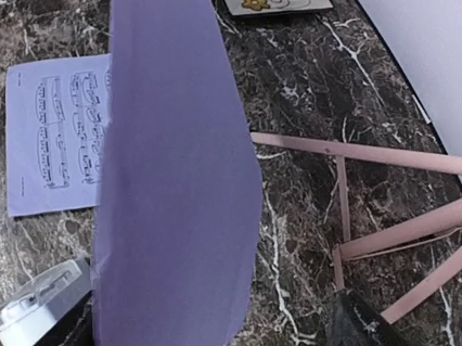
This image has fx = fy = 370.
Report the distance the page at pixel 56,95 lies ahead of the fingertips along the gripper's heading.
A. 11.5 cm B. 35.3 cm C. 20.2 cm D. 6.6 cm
B. 35.3 cm
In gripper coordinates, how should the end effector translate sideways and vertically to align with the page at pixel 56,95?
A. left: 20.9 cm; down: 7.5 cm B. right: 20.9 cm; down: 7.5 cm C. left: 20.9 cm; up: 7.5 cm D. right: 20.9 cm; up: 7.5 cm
A. left: 20.9 cm; down: 7.5 cm
